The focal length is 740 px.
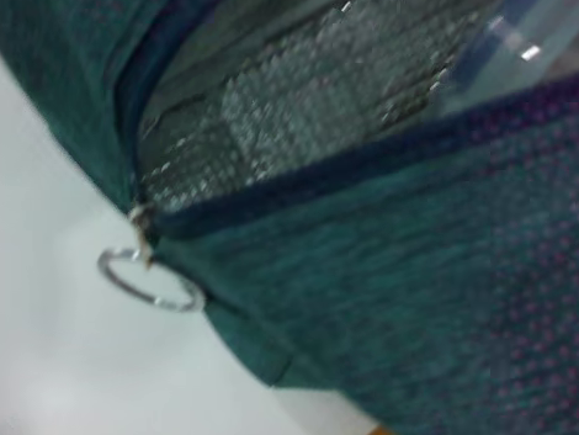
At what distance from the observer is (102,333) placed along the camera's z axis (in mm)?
283

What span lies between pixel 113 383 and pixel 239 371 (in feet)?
0.157

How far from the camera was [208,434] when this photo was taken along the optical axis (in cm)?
26.8

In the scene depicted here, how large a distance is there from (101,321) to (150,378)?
0.030 metres

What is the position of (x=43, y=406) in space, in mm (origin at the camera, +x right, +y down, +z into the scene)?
(-92, 71, 276)

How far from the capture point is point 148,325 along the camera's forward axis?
28.2cm

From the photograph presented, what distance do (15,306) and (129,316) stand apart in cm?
4.7

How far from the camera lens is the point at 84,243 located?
29.5 centimetres

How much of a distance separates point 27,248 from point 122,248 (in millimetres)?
40

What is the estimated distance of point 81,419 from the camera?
274mm

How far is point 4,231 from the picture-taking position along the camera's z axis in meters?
0.304

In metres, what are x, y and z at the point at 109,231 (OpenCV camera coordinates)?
(-0.072, 0.005, 0.296)

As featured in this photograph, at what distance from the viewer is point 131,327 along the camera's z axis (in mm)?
282

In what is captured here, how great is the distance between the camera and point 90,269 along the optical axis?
0.291 m

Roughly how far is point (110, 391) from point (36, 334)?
0.038 meters

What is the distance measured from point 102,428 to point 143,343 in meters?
0.034

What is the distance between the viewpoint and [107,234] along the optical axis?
0.295 metres

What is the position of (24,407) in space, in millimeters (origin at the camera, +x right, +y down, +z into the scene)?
(-100, 72, 277)
